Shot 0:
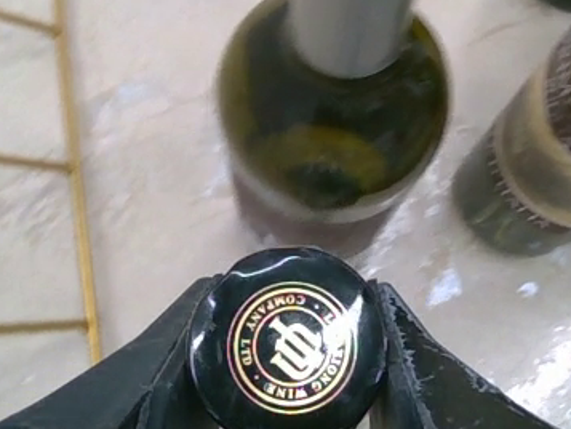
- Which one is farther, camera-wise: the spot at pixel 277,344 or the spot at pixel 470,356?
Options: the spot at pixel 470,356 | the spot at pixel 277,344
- the spot at pixel 470,356
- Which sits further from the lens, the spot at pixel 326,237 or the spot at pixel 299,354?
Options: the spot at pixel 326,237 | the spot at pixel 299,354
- the spot at pixel 326,237
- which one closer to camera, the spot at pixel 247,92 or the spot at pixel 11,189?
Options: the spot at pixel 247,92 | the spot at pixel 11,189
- the spot at pixel 247,92
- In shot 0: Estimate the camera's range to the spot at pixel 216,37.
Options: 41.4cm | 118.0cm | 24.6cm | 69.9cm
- 41.4cm
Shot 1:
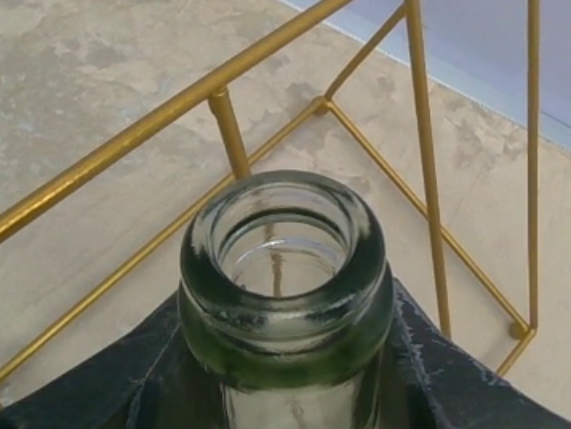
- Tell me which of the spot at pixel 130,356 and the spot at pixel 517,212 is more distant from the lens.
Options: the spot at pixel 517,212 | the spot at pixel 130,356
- the spot at pixel 517,212
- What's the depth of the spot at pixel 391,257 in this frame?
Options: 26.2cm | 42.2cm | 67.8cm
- 42.2cm
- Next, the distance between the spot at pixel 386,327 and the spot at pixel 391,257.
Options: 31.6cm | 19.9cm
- 31.6cm
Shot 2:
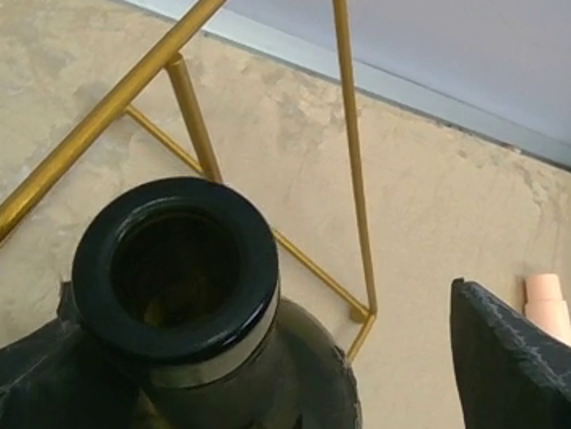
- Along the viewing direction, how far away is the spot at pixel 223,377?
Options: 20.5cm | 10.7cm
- 10.7cm
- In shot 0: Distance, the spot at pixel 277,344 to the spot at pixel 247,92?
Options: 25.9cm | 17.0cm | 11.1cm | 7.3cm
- 11.1cm
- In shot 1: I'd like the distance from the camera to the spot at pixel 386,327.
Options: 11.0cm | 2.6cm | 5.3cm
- 11.0cm
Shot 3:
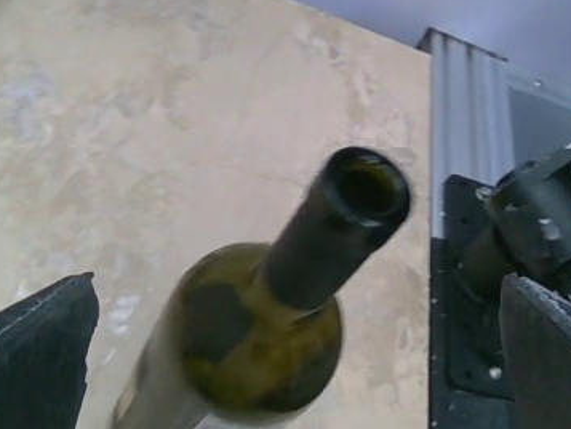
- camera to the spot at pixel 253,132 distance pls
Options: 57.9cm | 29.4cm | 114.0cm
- 57.9cm
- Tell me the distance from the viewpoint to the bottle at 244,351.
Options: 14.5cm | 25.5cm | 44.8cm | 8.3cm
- 25.5cm
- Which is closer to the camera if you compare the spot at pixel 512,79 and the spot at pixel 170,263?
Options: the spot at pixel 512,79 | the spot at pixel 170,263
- the spot at pixel 170,263
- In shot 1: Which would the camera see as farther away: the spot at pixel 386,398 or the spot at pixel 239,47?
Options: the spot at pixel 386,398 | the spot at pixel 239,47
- the spot at pixel 239,47
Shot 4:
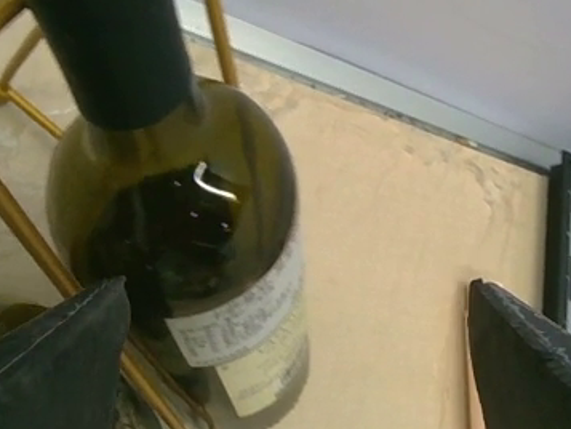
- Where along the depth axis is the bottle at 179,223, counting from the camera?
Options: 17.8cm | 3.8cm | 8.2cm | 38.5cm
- 17.8cm
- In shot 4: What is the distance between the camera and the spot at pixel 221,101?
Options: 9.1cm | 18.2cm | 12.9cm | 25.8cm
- 18.2cm
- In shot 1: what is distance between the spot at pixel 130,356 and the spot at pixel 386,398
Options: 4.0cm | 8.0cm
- 4.0cm
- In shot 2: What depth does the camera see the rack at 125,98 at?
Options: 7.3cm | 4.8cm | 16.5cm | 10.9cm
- 16.5cm
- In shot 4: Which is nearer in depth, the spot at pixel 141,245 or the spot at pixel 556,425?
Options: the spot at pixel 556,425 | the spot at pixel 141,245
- the spot at pixel 556,425
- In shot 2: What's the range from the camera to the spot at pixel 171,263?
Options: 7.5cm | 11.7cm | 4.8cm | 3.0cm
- 11.7cm
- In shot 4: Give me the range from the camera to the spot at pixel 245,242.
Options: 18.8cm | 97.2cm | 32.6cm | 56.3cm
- 18.8cm
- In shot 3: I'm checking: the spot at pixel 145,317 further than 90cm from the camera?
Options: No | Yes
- No
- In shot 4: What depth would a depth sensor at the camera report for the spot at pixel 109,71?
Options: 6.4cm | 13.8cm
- 13.8cm
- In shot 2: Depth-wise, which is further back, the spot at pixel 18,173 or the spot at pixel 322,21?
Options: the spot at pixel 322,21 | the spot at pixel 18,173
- the spot at pixel 322,21
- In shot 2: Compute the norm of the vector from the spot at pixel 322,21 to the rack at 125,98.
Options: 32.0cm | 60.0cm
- 32.0cm
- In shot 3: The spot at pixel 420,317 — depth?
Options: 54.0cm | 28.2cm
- 54.0cm
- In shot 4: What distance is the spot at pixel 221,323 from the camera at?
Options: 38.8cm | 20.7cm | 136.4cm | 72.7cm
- 20.7cm
